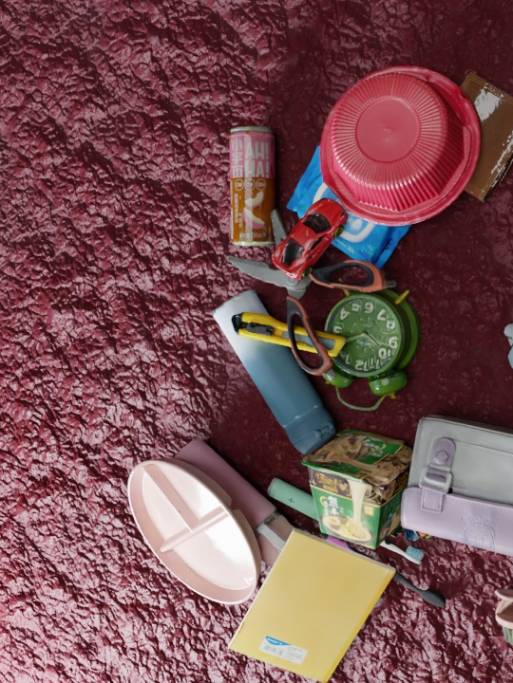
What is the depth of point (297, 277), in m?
1.047
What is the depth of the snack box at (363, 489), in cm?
107.3
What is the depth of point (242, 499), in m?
1.115
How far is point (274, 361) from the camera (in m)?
1.086
